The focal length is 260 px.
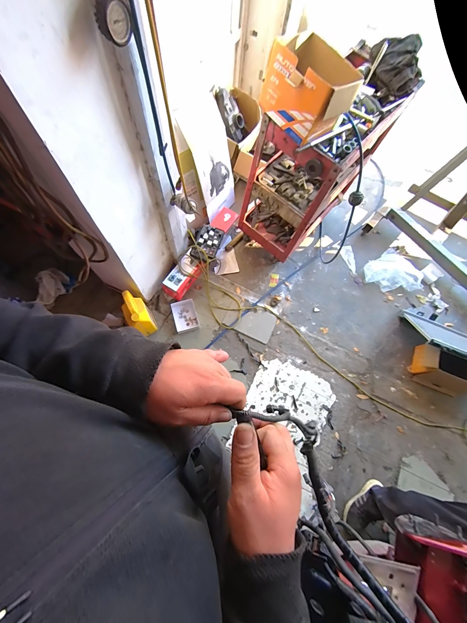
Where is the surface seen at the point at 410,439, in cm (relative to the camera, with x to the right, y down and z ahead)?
(98.0, 71.1, 143.1)

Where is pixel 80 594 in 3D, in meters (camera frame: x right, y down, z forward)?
(-0.091, 0.169, 0.154)

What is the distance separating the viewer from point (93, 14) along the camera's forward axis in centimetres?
54.9

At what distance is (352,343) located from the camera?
5.287 ft

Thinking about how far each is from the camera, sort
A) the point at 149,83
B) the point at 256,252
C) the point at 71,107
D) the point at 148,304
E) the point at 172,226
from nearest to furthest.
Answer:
the point at 71,107
the point at 149,83
the point at 172,226
the point at 148,304
the point at 256,252

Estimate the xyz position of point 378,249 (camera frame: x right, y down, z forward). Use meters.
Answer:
(1.025, -0.435, 1.821)

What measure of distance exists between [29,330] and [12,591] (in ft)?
0.724

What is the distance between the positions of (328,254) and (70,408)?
1.832 m

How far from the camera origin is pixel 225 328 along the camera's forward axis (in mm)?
1555

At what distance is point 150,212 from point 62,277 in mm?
735

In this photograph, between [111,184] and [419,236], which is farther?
[419,236]

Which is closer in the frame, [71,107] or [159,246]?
[71,107]

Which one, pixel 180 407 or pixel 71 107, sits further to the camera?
pixel 71 107

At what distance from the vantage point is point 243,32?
1647 mm

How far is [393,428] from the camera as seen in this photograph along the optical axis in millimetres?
1448

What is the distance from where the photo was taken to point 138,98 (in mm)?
740

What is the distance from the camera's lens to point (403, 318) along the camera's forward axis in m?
1.628

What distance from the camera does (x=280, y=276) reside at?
1.717 meters

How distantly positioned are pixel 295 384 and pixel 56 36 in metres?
1.547

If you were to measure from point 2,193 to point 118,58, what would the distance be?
3.153 ft

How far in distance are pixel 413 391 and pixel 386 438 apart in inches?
12.84

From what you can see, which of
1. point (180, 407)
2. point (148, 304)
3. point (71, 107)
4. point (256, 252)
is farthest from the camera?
point (256, 252)

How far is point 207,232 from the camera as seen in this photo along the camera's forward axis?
154.1cm
